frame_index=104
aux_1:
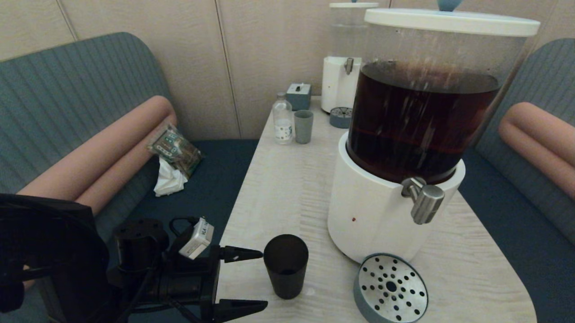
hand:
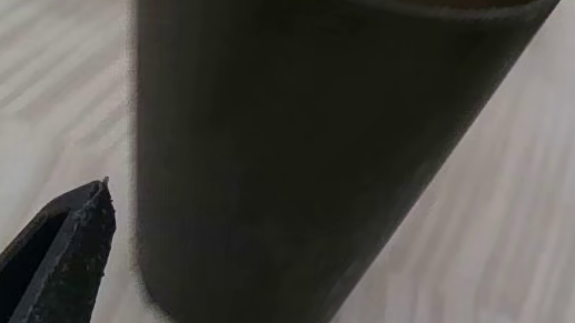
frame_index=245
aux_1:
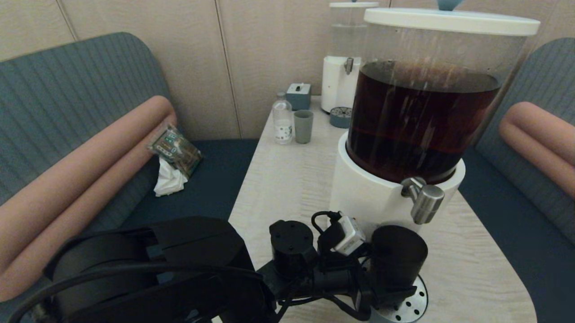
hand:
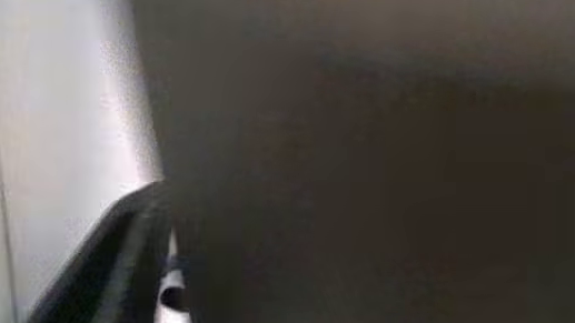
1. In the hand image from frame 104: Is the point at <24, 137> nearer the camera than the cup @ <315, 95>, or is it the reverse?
The cup @ <315, 95>
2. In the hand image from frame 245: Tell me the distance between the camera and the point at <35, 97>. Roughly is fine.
Roughly 5 in
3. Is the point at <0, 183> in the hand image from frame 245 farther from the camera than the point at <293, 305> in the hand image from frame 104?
No
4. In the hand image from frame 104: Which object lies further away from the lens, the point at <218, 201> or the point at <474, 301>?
The point at <474, 301>
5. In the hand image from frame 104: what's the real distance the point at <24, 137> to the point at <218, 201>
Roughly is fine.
Roughly 4 in
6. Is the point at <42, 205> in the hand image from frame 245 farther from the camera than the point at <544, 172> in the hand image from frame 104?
No
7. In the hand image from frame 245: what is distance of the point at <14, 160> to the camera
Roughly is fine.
Roughly 5 in
